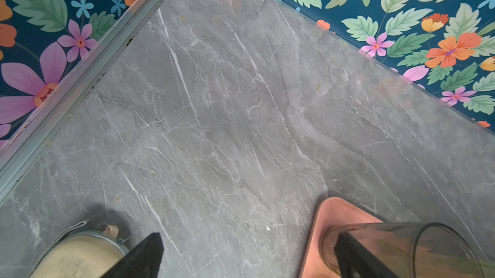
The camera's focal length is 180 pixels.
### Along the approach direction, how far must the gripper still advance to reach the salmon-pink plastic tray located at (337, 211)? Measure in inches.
Approx. 5.8 inches.

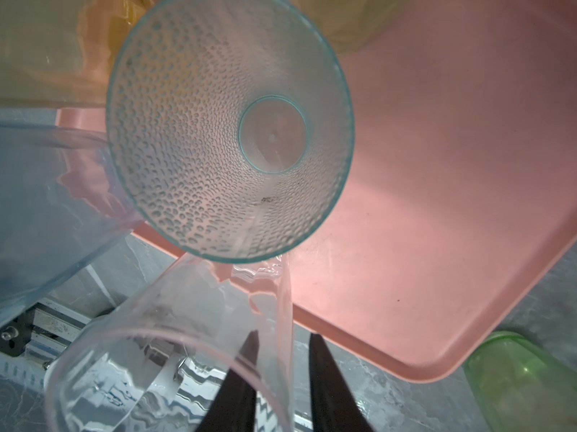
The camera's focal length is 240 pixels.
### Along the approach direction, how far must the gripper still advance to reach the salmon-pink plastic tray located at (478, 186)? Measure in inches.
Approx. 4.2 inches.

